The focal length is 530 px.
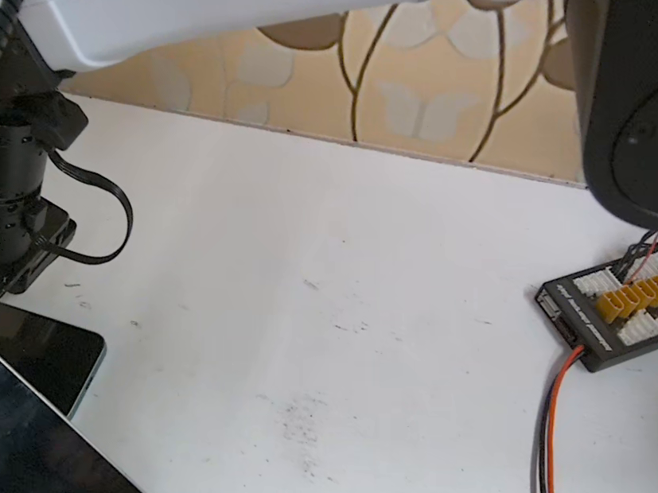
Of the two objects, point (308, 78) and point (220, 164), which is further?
point (308, 78)

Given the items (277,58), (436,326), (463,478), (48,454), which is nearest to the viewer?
(48,454)

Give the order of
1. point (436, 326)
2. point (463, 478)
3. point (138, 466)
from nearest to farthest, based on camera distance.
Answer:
1. point (138, 466)
2. point (463, 478)
3. point (436, 326)

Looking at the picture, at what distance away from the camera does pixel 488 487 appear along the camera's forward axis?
346mm

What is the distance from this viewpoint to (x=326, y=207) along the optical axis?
48.3cm

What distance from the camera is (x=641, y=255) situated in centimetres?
45.5

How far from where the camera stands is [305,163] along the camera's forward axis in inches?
20.30

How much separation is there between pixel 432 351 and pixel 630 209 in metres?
0.269

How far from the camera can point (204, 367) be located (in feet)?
1.221

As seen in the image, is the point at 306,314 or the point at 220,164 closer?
the point at 306,314

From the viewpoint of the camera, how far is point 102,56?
0.177 metres

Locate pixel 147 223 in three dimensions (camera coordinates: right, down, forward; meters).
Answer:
(-0.162, -0.019, 0.452)

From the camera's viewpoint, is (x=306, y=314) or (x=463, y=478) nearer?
(x=463, y=478)

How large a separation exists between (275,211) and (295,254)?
1.91 inches

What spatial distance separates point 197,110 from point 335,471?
43.9cm

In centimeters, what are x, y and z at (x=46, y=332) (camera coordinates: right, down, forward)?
(-21.0, 6.0, 36.5)

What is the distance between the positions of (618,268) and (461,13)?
24.5 cm

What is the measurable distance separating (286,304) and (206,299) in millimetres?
63

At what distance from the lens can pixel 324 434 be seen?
0.352m

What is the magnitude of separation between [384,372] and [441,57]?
0.304 meters

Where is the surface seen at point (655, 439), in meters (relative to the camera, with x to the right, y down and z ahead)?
(0.209, 0.120, 0.379)

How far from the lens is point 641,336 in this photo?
411mm

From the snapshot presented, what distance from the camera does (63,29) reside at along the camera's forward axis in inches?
6.63
